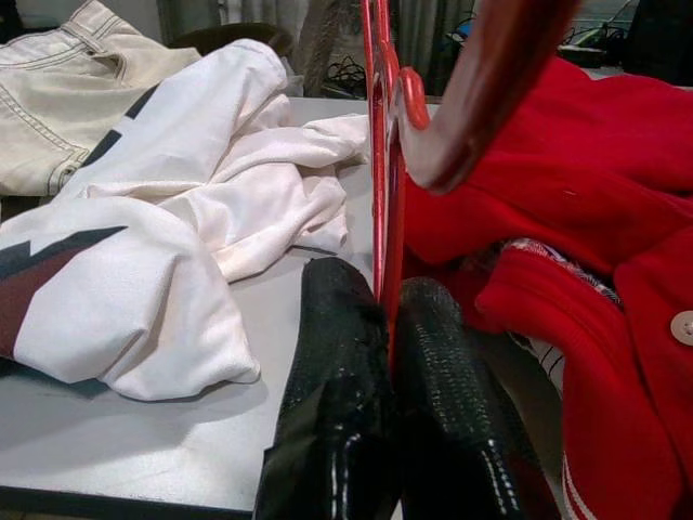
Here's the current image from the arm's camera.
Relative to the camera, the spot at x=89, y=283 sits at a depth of 7 inches.
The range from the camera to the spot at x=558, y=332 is 6 inches.
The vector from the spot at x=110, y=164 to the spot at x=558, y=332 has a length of 11 inches.
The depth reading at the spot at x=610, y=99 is 12 inches.
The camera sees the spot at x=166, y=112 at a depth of 13 inches.
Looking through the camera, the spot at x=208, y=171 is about 12 inches away.
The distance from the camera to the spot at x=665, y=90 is 12 inches.
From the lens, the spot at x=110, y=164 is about 11 inches away.
